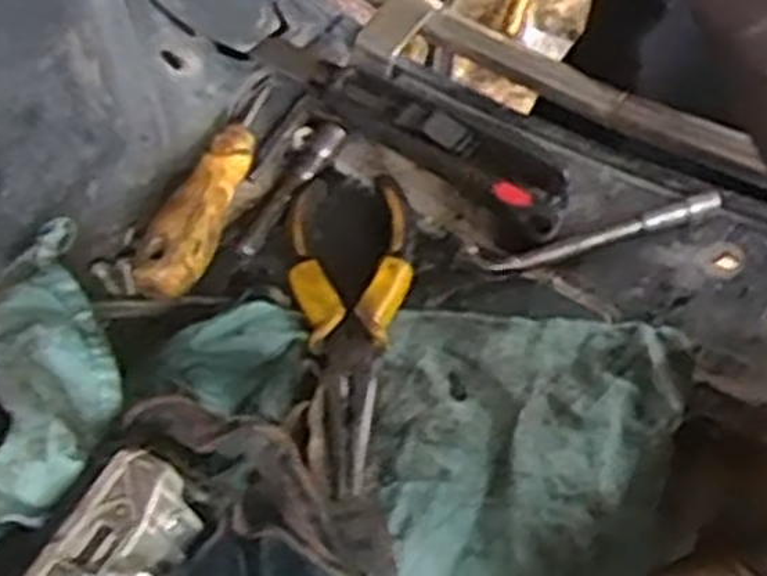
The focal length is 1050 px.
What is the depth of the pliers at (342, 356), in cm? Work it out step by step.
Opposite edges: (320, 180), (328, 458)
Real size across the line of sight ≈ 11.0 cm
Apparent size = sqrt((328 - 320)^2 + (458 - 180)^2) = 278 px
Distance from the camera = focal length * real size / apparent size = 1050 * 11.0 / 278 = 41.5 cm
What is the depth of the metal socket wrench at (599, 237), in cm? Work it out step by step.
Opposite edges: (474, 265), (722, 205)
Real size across the line of sight ≈ 10.8 cm
Apparent size = sqrt((722 - 474)^2 + (265 - 205)^2) = 255 px
Distance from the camera = focal length * real size / apparent size = 1050 * 10.8 / 255 = 44.5 cm
